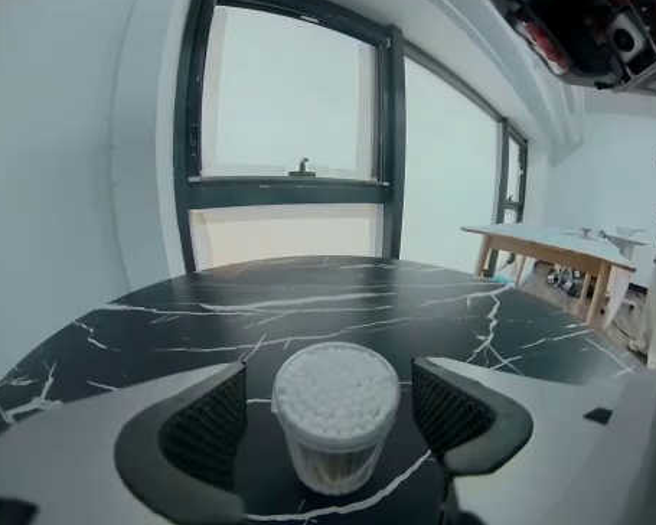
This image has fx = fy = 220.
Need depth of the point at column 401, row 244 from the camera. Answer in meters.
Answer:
1.161 meters
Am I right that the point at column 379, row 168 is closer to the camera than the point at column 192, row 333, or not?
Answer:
no
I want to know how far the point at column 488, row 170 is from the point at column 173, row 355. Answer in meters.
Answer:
2.293 meters
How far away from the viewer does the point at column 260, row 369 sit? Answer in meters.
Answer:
0.184 meters
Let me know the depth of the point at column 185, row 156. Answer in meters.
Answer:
0.538 meters
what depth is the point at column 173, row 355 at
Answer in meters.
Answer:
0.191 meters
